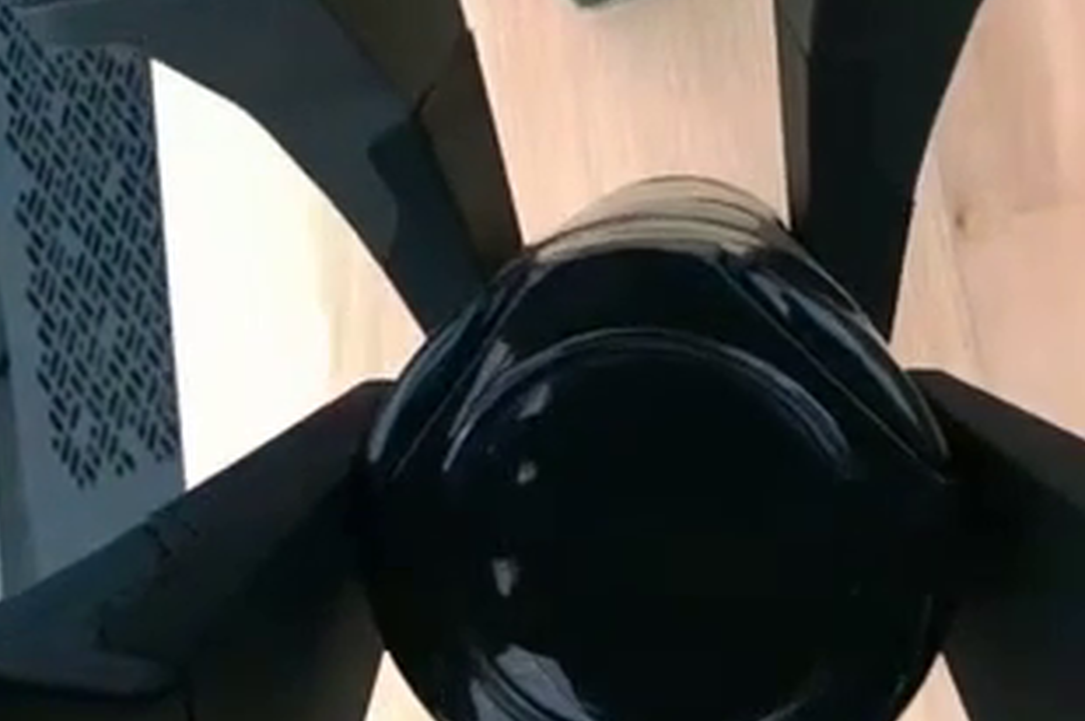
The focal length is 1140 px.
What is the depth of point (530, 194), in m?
0.263
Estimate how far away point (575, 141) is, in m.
0.261
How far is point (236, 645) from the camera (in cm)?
6.4
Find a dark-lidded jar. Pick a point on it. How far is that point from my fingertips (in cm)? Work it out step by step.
Where the fingertips would meet: pixel (667, 426), depth ≈ 11.0 cm
Dark-lidded jar: pixel (659, 495), depth ≈ 8.0 cm
Ahead = object depth - fingertip depth = 8.0 - 11.0 = -3.0 cm
Right of the fingertips ≈ -0.3 cm
Down from the fingertips ≈ 0.0 cm
Total distance = √(ahead² + right² + down²) = √((-3.0)² + (-0.3)² + 0.0²) = 3.0 cm
